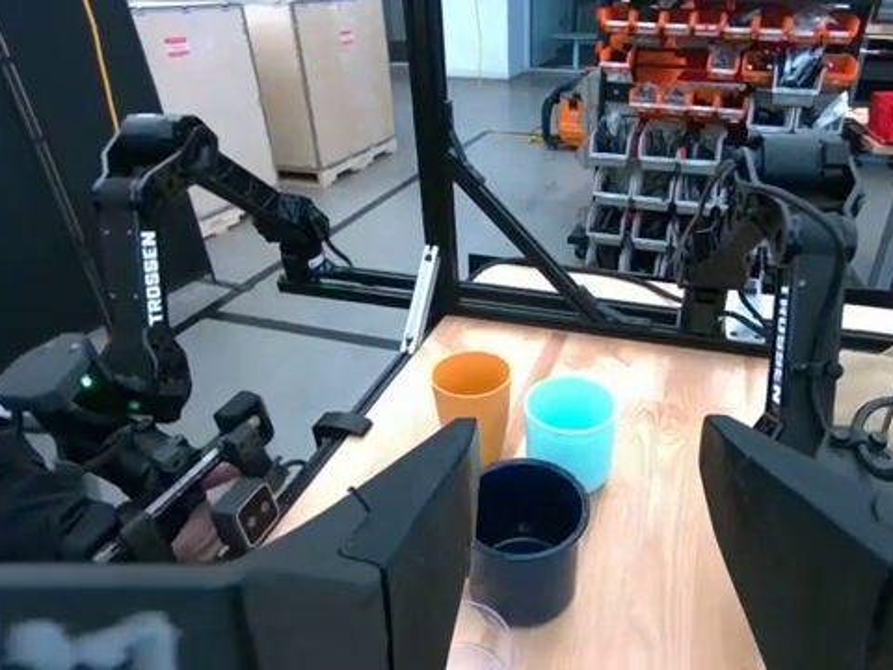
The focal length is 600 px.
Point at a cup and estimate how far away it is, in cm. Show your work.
Pixel: (572, 401)
Endpoints: (527, 435), (614, 435)
Size in the image = 614 - 527 = 87 px
True size ≈ 7.8 cm
Depth = focal length · true size / size in the image = 600 · 7.8 / 87 = 53.8 cm
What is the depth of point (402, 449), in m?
0.632
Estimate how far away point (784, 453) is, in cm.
8.7
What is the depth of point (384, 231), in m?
3.391
